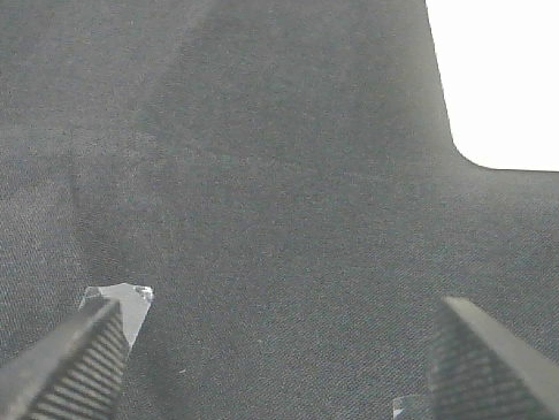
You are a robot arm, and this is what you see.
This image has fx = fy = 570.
estimated depth of the spot at [543, 315]: 40.5 centimetres
estimated depth of the spot at [116, 208]: 45.8 centimetres
estimated depth of the spot at [343, 407]: 36.7 centimetres
estimated depth of the spot at [540, 368]: 9.0 centimetres
estimated depth of the spot at [384, 207]: 46.4 centimetres
estimated depth of the spot at [388, 399]: 37.0 centimetres
distance camera to the spot at [281, 218]: 45.8 centimetres
